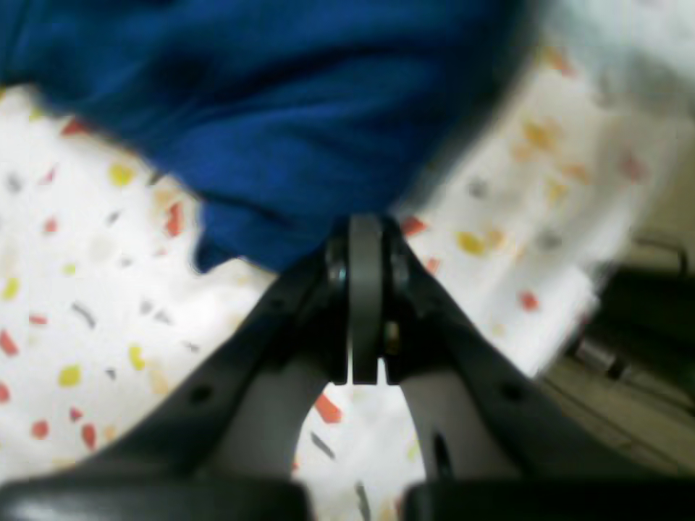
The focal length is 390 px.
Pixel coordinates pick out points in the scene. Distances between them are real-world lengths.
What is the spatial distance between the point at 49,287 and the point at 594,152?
25.4 cm

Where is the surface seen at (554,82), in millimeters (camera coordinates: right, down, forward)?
(85, -73, 159)

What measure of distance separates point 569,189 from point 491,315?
6.2 cm

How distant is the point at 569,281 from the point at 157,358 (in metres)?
0.186

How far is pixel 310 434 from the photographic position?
0.180 meters

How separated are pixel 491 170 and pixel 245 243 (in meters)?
0.112

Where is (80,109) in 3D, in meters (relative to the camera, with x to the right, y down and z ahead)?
(-0.119, -0.068, 0.180)

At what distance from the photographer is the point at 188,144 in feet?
0.597

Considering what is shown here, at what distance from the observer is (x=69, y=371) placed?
191 mm

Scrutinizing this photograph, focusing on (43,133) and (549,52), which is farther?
(43,133)

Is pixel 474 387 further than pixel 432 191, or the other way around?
pixel 432 191

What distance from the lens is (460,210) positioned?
170mm

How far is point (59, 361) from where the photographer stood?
0.191 m

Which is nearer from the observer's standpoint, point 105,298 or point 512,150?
point 512,150

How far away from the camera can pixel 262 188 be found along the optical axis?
0.176m

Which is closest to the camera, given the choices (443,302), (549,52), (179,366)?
(443,302)

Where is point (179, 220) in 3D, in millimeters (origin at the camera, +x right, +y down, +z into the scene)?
(-78, -19, 185)

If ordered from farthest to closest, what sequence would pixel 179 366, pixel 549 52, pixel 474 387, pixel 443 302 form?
1. pixel 179 366
2. pixel 549 52
3. pixel 443 302
4. pixel 474 387

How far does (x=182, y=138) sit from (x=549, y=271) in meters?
0.172

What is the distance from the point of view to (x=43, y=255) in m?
0.191

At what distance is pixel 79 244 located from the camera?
190mm

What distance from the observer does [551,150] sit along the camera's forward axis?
0.530 feet

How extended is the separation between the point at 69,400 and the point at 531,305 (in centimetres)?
21.7
